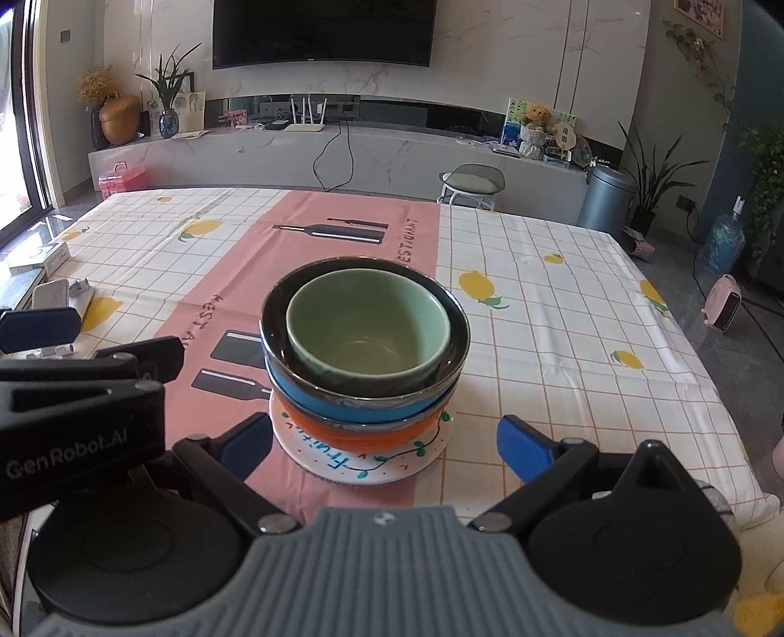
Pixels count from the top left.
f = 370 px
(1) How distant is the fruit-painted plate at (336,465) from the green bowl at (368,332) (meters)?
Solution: ~0.097 meters
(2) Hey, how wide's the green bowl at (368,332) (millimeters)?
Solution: 95 millimeters, roughly.
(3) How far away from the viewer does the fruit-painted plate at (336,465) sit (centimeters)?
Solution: Its depth is about 24.8 centimeters.
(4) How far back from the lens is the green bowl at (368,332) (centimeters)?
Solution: The camera is 25.6 centimeters from the green bowl at (368,332).
